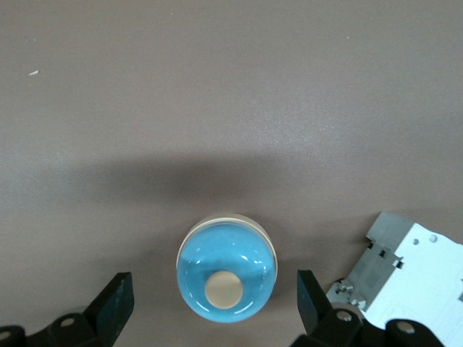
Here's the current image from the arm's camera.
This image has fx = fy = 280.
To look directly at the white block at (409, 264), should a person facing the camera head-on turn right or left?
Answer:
left
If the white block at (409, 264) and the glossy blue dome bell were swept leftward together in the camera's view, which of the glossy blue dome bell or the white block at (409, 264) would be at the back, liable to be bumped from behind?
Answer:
the white block
